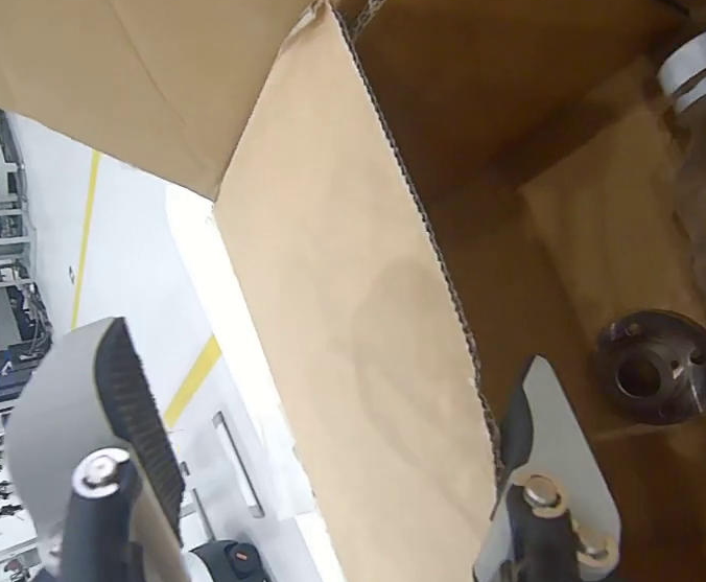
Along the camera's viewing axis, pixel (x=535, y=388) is 0.11 metres out.
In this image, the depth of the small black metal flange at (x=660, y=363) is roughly 0.23 metres.
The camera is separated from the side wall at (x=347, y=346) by 0.17 metres.
